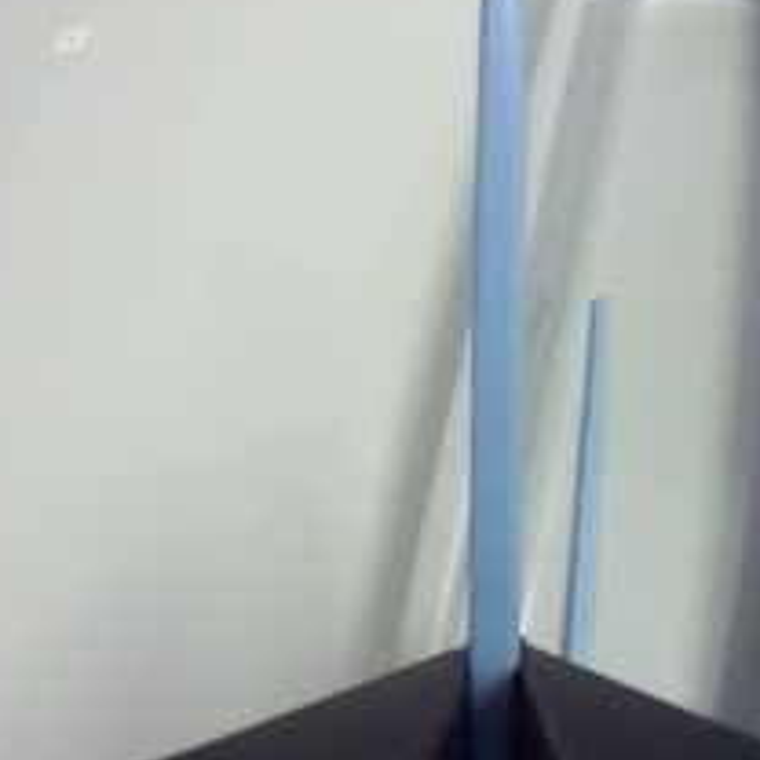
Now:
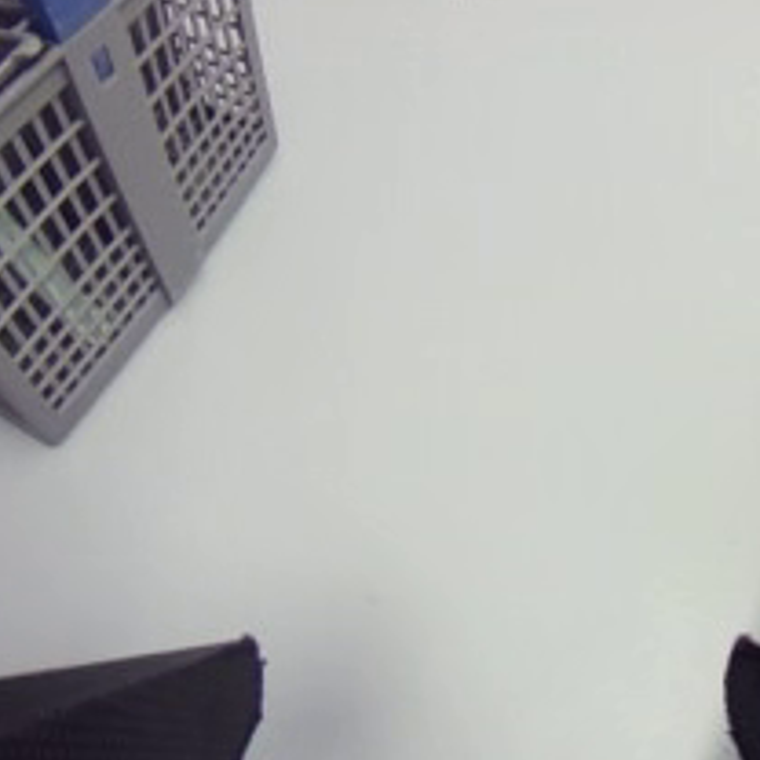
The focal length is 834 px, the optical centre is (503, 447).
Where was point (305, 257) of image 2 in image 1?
out of view
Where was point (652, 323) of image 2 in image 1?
[213, 330]
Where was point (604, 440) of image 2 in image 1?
[178, 472]
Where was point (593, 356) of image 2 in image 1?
[162, 388]
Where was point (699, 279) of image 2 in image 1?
[260, 262]
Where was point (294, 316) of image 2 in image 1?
out of view
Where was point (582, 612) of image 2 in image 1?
[182, 655]
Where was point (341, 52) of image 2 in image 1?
out of view
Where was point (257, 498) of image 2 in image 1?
out of view
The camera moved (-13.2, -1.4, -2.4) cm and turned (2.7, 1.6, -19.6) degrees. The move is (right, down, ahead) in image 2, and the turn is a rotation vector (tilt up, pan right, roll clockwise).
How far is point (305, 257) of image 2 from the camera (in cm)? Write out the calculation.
Same point in image 1: out of view, so can't triangulate
Depth ≈ 27.9 cm
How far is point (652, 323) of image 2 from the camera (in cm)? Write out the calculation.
Same point in image 1: (213, 330)
Lens distortion: too large to triangulate
Depth ≈ 27.3 cm
